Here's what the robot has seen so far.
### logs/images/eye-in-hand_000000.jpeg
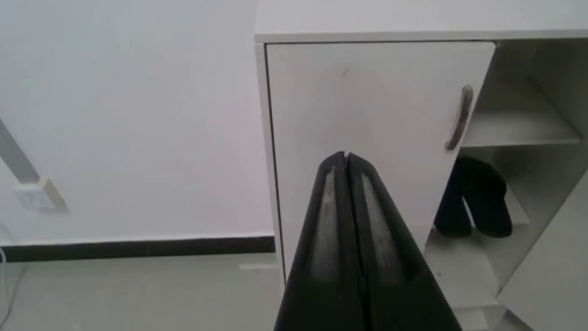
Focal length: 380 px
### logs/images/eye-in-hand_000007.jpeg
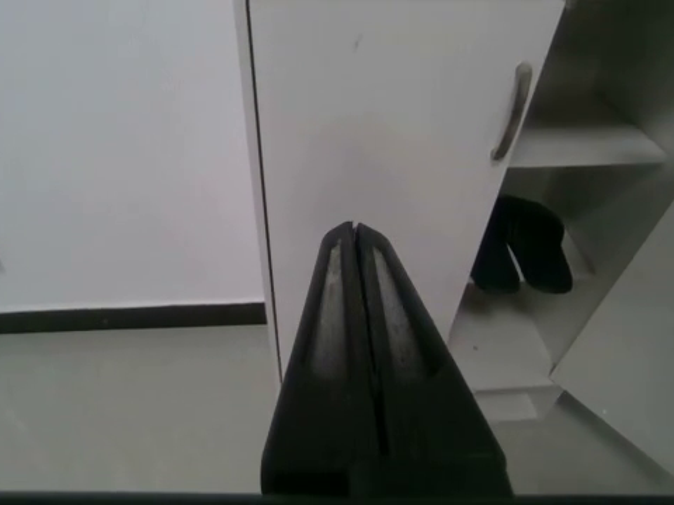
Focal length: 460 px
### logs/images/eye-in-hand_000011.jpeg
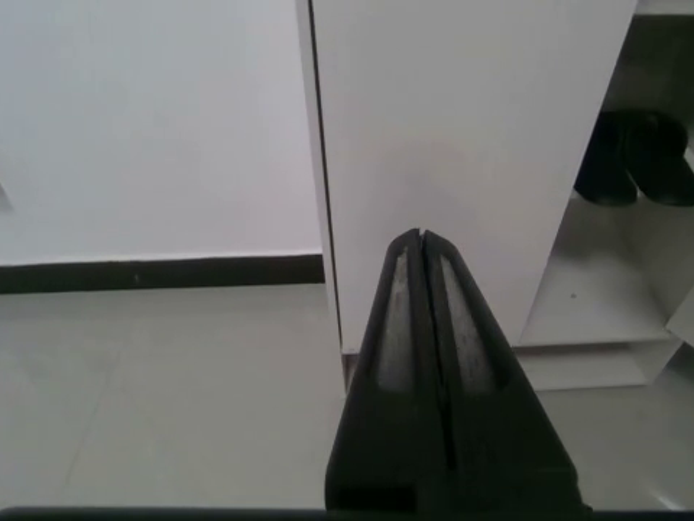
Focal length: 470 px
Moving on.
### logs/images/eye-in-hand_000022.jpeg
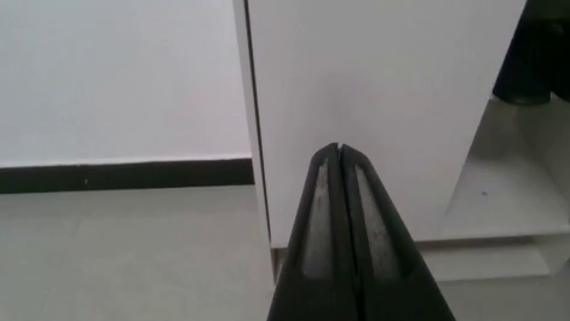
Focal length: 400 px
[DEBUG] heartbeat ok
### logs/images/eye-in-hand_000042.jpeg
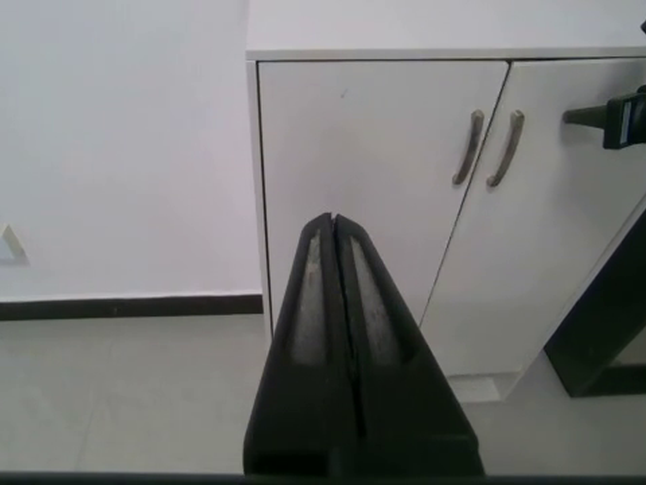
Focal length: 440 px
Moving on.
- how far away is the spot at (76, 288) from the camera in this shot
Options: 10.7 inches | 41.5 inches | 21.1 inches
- 41.5 inches
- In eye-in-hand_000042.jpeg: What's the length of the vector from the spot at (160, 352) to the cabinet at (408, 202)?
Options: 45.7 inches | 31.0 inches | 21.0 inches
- 31.0 inches
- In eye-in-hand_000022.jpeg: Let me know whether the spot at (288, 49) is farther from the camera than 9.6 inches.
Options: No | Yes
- Yes
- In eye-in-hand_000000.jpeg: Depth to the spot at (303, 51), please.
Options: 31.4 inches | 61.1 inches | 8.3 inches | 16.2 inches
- 16.2 inches
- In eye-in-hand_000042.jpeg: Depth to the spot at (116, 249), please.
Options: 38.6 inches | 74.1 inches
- 38.6 inches
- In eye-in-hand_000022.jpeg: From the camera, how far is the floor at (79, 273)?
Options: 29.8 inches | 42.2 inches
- 29.8 inches
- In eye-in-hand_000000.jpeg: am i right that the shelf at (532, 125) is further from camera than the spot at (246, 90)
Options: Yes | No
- No
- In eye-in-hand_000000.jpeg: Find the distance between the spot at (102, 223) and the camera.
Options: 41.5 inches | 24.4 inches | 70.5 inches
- 41.5 inches
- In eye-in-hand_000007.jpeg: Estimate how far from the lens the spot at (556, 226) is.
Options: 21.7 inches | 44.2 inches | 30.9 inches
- 30.9 inches
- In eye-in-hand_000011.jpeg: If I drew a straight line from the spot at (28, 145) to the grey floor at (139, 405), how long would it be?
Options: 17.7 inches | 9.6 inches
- 17.7 inches
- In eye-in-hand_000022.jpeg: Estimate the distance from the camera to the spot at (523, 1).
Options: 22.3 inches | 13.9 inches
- 13.9 inches
